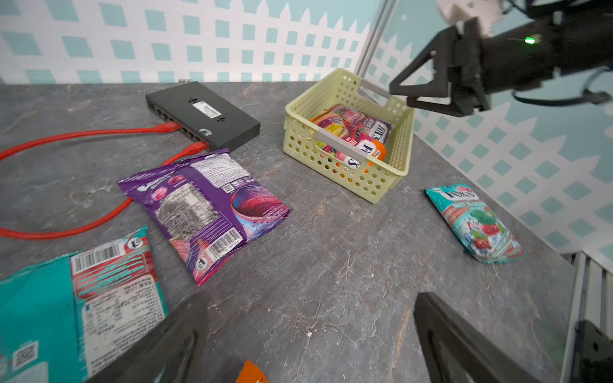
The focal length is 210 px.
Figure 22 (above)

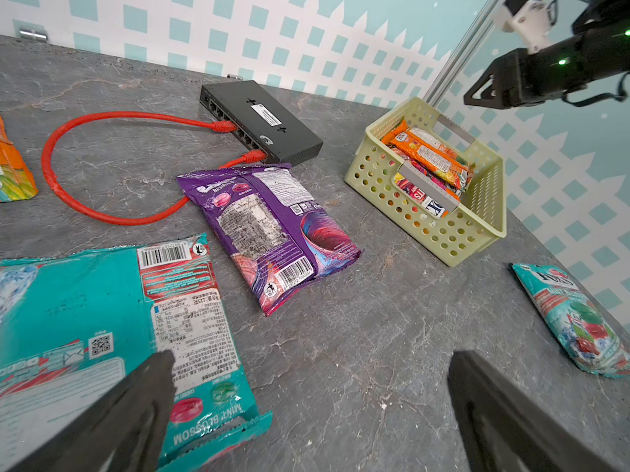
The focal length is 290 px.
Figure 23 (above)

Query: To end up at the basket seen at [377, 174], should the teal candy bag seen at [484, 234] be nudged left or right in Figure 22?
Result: left
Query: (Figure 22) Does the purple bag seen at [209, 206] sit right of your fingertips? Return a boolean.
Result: False
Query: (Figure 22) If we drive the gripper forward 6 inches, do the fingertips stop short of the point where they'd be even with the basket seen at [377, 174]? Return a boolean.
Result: True
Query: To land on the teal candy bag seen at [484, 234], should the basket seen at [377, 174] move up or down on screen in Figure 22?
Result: down
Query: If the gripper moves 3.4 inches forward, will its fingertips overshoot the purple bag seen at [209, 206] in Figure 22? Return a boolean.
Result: False
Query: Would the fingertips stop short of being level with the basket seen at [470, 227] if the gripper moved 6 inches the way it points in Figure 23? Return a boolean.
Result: True
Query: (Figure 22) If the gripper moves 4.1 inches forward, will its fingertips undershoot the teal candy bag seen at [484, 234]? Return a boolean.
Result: True
